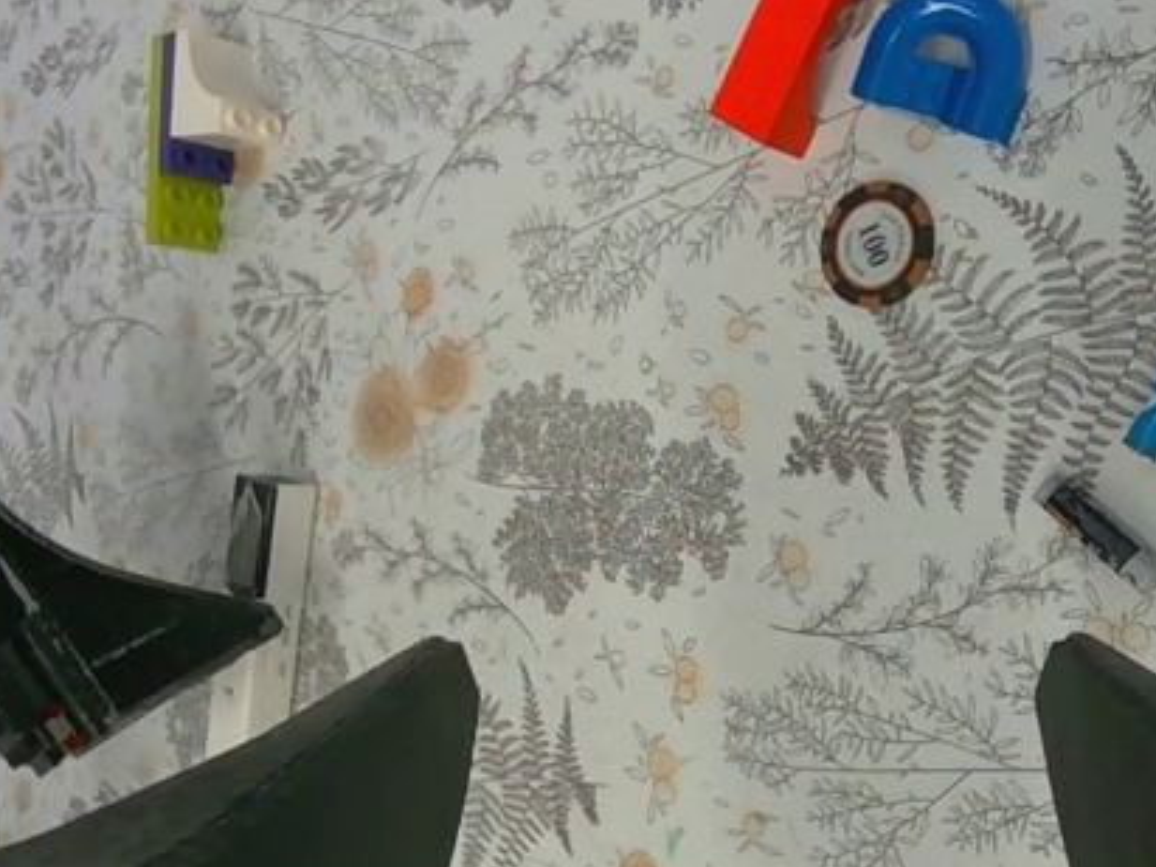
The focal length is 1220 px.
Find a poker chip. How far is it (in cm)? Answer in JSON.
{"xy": [878, 226], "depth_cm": 38.2}
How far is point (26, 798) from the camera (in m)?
0.71
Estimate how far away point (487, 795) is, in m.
0.49
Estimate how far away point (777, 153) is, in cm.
40.5
